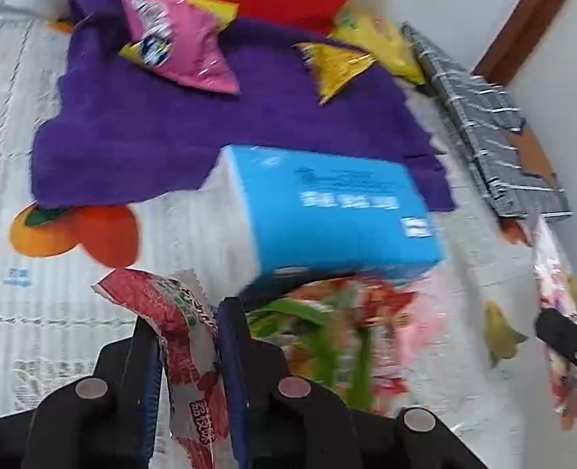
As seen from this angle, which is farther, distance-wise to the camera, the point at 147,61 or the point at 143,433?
the point at 147,61

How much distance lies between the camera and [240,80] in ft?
1.23

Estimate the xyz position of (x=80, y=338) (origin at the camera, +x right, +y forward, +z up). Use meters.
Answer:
(-0.108, 0.196, -0.058)

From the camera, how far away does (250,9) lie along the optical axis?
15.65 inches

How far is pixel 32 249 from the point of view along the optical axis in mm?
206

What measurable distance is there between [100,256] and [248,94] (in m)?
0.22

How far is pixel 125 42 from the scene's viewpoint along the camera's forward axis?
305 mm

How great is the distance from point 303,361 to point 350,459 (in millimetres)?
129

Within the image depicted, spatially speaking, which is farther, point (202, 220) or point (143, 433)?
point (202, 220)

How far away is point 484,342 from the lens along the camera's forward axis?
1.123ft

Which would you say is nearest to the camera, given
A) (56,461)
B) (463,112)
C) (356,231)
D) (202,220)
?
(56,461)

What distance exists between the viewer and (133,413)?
6.8cm

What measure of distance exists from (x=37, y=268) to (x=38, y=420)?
0.582 feet

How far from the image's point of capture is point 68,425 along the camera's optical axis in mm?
57

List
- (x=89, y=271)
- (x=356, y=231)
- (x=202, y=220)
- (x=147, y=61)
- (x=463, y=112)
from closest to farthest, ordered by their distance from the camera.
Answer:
(x=89, y=271) < (x=356, y=231) < (x=202, y=220) < (x=147, y=61) < (x=463, y=112)

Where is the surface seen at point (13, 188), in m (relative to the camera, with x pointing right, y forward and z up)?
(-0.173, 0.218, 0.028)

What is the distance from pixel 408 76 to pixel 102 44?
1.419ft

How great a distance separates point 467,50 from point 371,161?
593 mm

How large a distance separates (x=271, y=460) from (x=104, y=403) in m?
0.03

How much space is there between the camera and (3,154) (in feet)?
0.74

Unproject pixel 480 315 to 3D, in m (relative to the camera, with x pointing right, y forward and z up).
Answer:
(0.187, 0.360, -0.077)

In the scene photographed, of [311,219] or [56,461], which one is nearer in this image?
[56,461]

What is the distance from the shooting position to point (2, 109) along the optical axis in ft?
0.79
